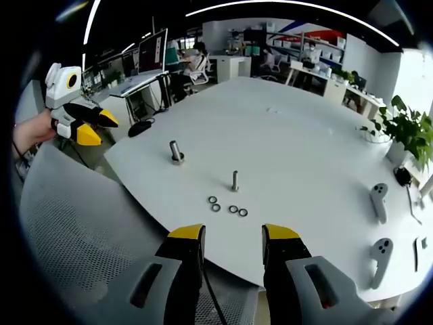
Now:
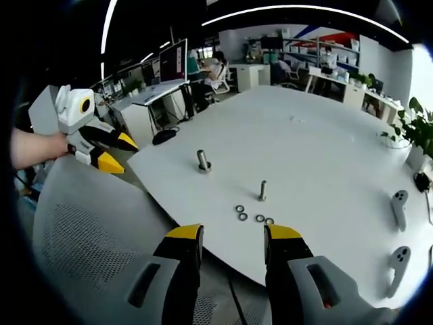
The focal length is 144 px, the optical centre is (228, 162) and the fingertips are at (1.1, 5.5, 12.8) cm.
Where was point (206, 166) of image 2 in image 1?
[179, 157]
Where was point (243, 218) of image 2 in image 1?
[216, 209]
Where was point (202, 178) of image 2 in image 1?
[175, 169]
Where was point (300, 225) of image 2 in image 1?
[279, 218]
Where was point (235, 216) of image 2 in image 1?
[208, 207]
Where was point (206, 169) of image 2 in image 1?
[179, 160]
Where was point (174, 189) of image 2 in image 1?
[148, 182]
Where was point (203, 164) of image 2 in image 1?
[176, 155]
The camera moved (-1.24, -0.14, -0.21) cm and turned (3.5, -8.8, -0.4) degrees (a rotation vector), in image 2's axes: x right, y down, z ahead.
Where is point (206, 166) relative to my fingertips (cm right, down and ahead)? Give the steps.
Match in image 1: (179, 157)
Lens distortion: small
Corrected for the turn = (179, 157) rotated by (-3.5, 8.8, 0.4) degrees = (203, 166)
Disparity in x = 203 − 206 = -3 px, too small to triangulate
Depth ≈ 36.8 cm
Right of the camera = (x − centre x) × depth ÷ focal length = (206 − 228) × 36.8 ÷ 144 = -5.6 cm
Down from the camera = (y − centre y) × depth ÷ focal length = (166 − 162) × 36.8 ÷ 144 = 1.0 cm
Offset = (right, down, depth) − fingertips = (-5.6, 1.0, 36.8) − (1.1, 5.5, 12.8) = (-6.7, -4.5, 24.0) cm
Between the fingers? no
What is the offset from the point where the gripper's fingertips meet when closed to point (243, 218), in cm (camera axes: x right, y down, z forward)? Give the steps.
Match in image 1: (216, 209)
Lens distortion: small
Corrected for the turn = (216, 209) rotated by (-3.5, 8.8, 0.4) degrees = (238, 219)
Disparity in x = 238 − 243 = -5 px, too small to triangulate
Depth ≈ 27.2 cm
Right of the camera ≈ 3.2 cm
Down from the camera ≈ 11.2 cm
Offset = (right, down, depth) − fingertips = (3.2, 11.2, 27.2) − (1.1, 5.5, 12.8) = (2.1, 5.7, 14.4) cm
Between the fingers? no
